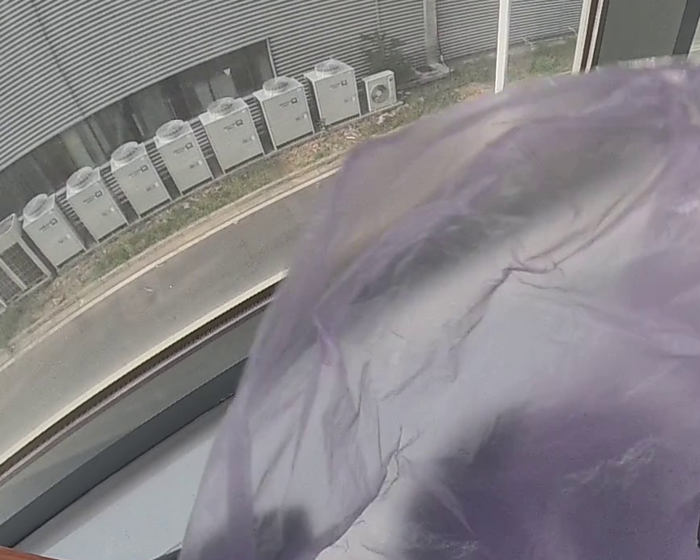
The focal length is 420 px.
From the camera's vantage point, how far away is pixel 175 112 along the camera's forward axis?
426 mm

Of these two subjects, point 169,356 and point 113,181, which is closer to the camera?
point 113,181

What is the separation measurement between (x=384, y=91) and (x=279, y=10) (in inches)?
6.61

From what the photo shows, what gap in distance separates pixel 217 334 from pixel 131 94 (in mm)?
319

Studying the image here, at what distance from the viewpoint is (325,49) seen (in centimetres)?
45.2

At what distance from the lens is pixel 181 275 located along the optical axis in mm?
542

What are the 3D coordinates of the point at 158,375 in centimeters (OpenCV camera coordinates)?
(-26.3, 12.2, 56.9)

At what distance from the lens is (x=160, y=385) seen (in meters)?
0.56

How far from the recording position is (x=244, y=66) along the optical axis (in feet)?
1.40

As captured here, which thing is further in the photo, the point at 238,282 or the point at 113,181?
the point at 238,282

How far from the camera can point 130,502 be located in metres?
0.51

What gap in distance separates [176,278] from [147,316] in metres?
0.07

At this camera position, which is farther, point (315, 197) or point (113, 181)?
point (315, 197)

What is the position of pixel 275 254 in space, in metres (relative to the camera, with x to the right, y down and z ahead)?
(-0.101, -0.034, 0.594)

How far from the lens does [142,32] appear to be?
0.36 meters

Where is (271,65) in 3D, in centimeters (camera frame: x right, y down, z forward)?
(-9.2, -22.4, 43.9)

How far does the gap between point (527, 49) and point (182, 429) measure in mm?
732

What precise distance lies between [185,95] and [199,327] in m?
0.30

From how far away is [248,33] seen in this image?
40.7 centimetres

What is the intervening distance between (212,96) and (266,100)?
5.9 cm

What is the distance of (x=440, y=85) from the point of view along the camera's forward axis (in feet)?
1.79
